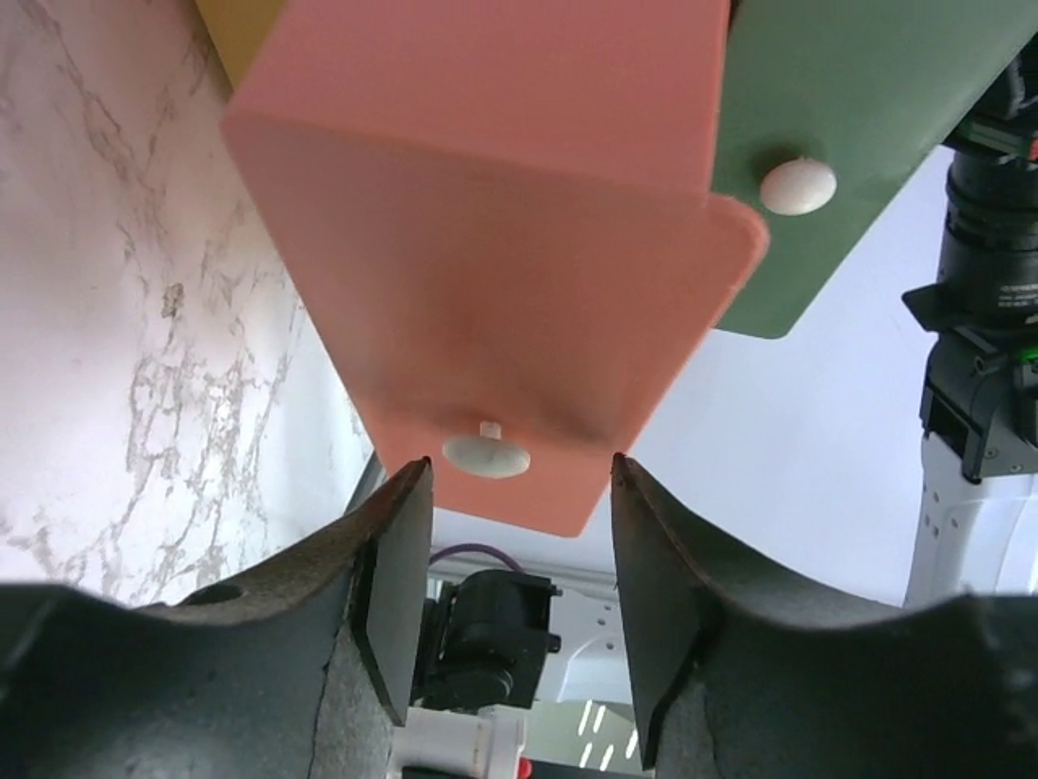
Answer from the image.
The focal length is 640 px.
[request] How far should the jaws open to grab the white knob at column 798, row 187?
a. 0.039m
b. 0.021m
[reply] b.
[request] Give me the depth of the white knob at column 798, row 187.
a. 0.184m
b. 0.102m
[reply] a.
